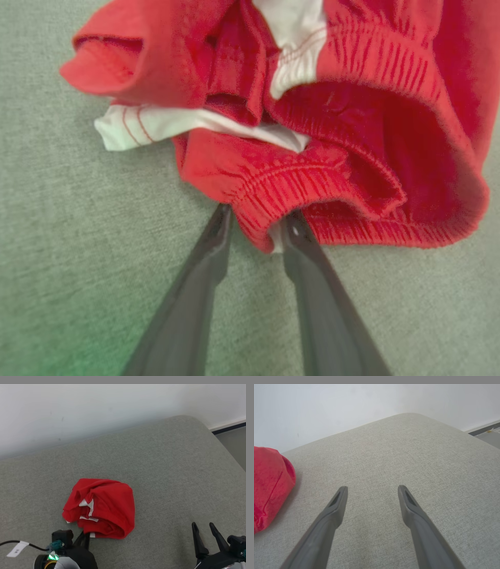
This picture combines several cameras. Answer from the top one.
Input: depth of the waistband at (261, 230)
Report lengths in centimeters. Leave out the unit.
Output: 9
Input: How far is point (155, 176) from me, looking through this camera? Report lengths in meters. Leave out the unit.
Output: 0.11
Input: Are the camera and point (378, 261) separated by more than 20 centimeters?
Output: No
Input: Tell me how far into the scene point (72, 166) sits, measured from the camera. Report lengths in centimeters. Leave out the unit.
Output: 10
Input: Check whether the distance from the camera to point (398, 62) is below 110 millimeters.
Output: Yes
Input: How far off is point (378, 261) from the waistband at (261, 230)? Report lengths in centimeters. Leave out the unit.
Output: 7
